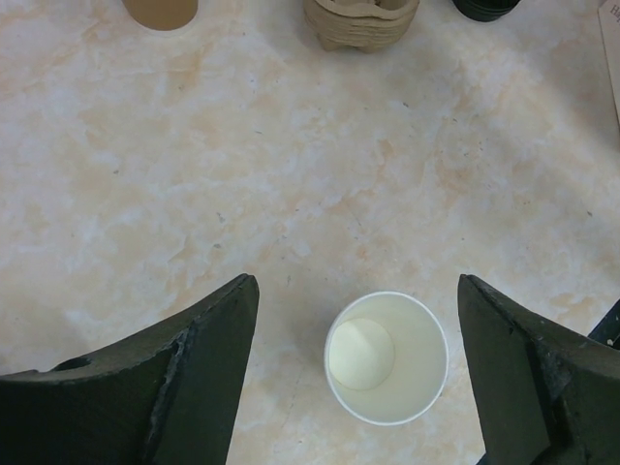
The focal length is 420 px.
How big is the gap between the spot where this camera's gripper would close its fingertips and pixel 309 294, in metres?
0.231

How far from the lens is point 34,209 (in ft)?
1.214

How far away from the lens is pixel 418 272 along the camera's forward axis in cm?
39.1

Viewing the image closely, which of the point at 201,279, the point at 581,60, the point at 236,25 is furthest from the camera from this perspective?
the point at 581,60

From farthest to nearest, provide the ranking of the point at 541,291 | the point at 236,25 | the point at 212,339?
1. the point at 236,25
2. the point at 541,291
3. the point at 212,339

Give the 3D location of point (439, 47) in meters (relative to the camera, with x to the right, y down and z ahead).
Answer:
(0.147, -0.210, 0.461)

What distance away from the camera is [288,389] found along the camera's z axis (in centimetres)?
35.4

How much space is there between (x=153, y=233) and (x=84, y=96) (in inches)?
5.68

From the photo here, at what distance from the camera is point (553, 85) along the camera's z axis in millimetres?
466

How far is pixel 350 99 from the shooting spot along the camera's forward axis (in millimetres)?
430

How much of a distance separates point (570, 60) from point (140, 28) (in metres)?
0.485

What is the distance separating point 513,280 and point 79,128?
1.410ft

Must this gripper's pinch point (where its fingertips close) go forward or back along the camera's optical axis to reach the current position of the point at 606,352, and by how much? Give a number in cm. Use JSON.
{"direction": "back", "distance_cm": 7.2}

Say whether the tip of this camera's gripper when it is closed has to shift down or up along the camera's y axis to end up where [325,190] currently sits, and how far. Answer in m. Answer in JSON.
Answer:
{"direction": "up", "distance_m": 0.060}

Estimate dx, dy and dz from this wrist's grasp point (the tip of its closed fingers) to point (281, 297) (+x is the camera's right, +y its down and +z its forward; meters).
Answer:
(-0.041, 0.038, 0.224)

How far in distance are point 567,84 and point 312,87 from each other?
309 mm

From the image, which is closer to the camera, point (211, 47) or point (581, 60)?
point (211, 47)

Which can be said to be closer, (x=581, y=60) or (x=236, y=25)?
(x=236, y=25)

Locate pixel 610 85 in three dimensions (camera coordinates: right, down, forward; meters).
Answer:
(0.373, -0.183, 0.477)

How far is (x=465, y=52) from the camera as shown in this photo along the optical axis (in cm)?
46.3

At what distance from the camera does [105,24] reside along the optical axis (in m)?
0.420

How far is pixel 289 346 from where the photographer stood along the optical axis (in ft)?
1.190

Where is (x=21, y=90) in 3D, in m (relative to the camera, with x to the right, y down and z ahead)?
(-0.251, -0.125, 0.395)

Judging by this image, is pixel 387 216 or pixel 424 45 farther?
pixel 424 45

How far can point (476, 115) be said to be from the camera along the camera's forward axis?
44.3cm

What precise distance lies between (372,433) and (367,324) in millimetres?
92

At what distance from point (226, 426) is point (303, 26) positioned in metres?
0.427
